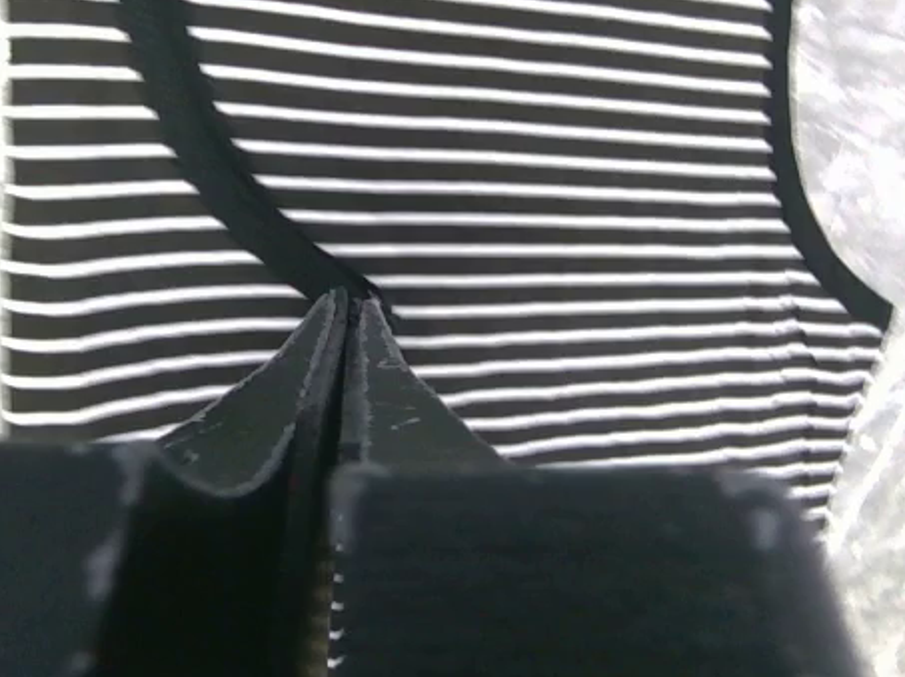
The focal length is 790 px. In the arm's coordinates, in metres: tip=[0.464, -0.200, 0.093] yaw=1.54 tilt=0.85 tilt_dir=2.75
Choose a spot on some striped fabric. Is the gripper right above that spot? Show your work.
Striped fabric: pixel (492, 46)
Going straight down, the gripper lands at: (258, 259)
Error right in the picture ≈ 0.071 m
Error up in the picture ≈ 0.062 m
Picture right, in the arm's axes = (cos(yaw), sin(yaw)) = (cos(1.54), sin(1.54)) = (0.031, 1.000)
Picture up, in the arm's axes = (-sin(yaw), cos(yaw)) = (-1.000, 0.031)
Move = error right × picture right + error up × picture up = 0.071 × (0.031, 1.000) + 0.062 × (-1.000, 0.031) = (-0.060, 0.073) m
Goal = tip + move = (0.464, -0.200) + (-0.060, 0.073) = (0.404, -0.127) m
Length of the move = √((-0.060)² + 0.073²) = 0.094 m
Lined up (within 0.02 m)? 0.094 ≥ 0.02, so no
